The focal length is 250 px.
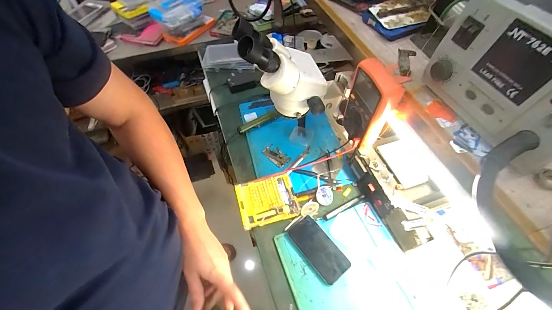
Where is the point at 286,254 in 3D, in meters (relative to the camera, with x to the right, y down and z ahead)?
(0.022, 0.217, 0.540)

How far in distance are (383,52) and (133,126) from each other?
0.454 metres

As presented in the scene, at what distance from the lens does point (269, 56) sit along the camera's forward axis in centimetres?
45.5

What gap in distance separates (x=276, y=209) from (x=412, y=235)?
29.0cm

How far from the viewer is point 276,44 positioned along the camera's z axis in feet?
1.640

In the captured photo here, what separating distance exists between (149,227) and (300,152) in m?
0.443

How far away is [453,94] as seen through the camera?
0.338 metres

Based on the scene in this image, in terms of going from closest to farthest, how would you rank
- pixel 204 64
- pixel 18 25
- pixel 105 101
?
pixel 18 25
pixel 105 101
pixel 204 64

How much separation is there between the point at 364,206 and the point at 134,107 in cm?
51.5

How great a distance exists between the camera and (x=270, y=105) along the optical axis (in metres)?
0.774

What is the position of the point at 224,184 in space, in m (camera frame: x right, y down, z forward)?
(-0.312, 0.179, 1.506)

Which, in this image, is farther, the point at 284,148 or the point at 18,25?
the point at 284,148

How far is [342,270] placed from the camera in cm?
51.3

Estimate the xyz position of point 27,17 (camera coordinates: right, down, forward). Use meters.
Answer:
(-0.200, -0.110, 0.200)

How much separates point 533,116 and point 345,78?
394mm

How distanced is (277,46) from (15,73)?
40.5 cm

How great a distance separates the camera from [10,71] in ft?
0.601

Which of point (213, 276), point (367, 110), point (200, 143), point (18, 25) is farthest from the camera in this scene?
point (200, 143)

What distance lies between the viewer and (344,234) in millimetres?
561

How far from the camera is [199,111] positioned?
1.380 metres

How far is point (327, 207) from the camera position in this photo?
60.1 centimetres

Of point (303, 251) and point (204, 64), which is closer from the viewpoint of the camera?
point (303, 251)
